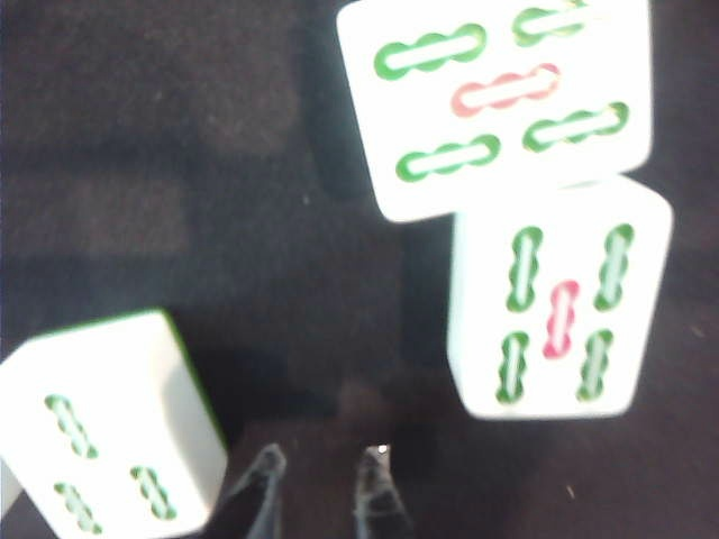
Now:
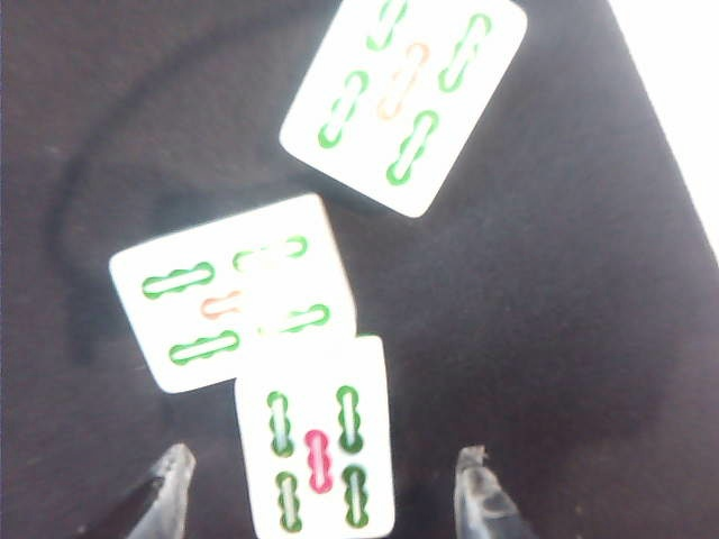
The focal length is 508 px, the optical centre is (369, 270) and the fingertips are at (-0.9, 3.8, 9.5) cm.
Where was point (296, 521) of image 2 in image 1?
[516, 390]
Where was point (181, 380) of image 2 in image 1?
[408, 203]
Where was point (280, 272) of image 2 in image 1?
[579, 47]
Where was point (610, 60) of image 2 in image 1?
out of view
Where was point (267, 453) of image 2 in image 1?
[500, 307]
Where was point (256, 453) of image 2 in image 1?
[485, 306]
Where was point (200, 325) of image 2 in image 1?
[449, 123]
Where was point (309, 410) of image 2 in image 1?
[567, 255]
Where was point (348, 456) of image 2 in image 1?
[599, 314]
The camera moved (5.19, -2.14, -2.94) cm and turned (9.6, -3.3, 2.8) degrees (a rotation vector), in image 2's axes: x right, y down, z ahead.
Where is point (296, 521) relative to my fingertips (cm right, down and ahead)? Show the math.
Same point in image 1: (516, 390)
Lens distortion: small
Corrected for the turn = (516, 390) rotated by (-9.6, 3.3, -2.8) degrees = (566, 479)
Parallax in x = 566 - 296 = 270 px
Pixels from centre = 566 - 369 = 197 px
Depth = (focal length * move right - pixels from centre * move ahead) / parallax = (508 * 5.19 - 197 * (-2.94)) / 270 = (2636.52 - (-579.18)) / 270 = 3215.7 / 270 = 11.9 cm
Right of the camera = (x - centre x) * depth / focal length = (296 - 369) * 11.9 / 508 = -1.7 cm
Down from the camera = (y - centre y) * depth / focal length = (521 - 270) * 11.9 / 508 = 5.9 cm
From the fingertips = (right, down, depth) - fingertips = (-1.7, 5.9, 11.9) - (-0.9, 3.8, 9.5) = (-0.8, 2.1, 2.4) cm
Between the fingers? no
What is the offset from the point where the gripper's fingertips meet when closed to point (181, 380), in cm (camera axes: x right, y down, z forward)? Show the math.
Same point in image 1: (408, 203)
Lens distortion: small
Corrected for the turn = (408, 203) rotated by (-9.6, 3.3, -2.8) degrees = (436, 286)
Parallax in x = 436 - 181 = 255 px
Pixels from centre = 436 - 369 = 67 px
Depth = (focal length * move right - pixels from centre * move ahead) / parallax = (508 * 5.19 - 67 * (-2.94)) / 255 = (2636.52 - (-196.98)) / 255 = 2833.5 / 255 = 11.1 cm
Right of the camera = (x - centre x) * depth / focal length = (181 - 369) * 11.1 / 508 = -4.1 cm
Down from the camera = (y - centre y) * depth / focal length = (380 - 270) * 11.1 / 508 = 2.4 cm
From the fingertips = (right, down, depth) - fingertips = (-4.1, 2.4, 11.1) - (-0.9, 3.8, 9.5) = (-3.2, -1.4, 1.6) cm
Between the fingers? no
